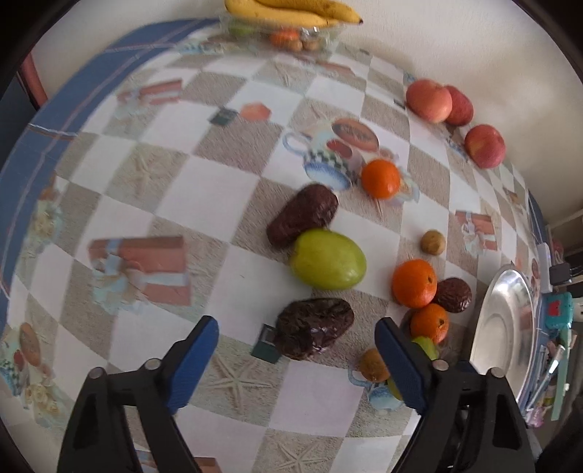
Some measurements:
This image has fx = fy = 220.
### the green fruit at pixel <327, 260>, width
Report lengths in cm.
5.0

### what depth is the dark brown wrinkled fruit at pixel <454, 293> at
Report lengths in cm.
16.4

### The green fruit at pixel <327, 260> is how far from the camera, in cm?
13.5

